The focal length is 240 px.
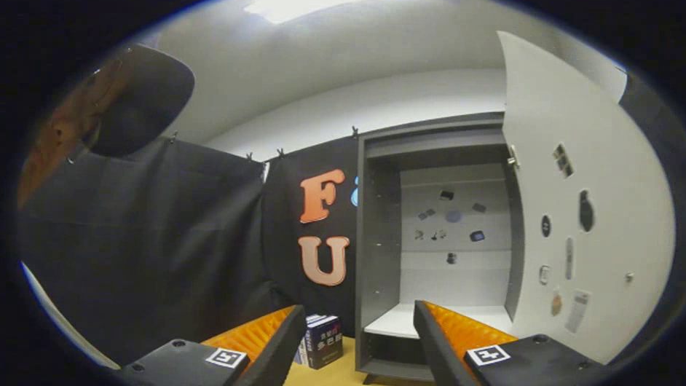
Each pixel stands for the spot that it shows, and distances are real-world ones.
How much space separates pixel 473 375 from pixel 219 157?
1476 millimetres

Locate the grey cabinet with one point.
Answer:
(392, 246)

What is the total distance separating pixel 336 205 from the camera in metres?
1.218

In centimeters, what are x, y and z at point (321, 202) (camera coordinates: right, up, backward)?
(-11.7, -5.5, -128.7)

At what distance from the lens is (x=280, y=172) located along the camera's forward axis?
1535 mm

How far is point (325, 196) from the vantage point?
4.205ft

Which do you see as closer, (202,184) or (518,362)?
(518,362)

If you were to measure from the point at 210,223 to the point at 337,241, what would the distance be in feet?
2.325

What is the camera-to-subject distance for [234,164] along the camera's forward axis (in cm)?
135.8

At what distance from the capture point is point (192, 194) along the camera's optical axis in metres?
1.094

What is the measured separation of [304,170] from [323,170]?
0.517 ft

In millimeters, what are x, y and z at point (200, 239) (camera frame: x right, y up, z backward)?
(-761, -248, -1083)

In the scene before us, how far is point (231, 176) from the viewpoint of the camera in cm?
133.1

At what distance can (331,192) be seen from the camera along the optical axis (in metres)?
1.265

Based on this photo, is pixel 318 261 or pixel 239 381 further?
pixel 318 261

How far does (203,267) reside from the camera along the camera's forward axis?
3.472 ft

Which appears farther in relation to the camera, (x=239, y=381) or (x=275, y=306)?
(x=275, y=306)

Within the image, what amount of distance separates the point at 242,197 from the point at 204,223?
0.315 m

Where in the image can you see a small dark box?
[324, 341]

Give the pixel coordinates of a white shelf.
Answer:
(398, 319)
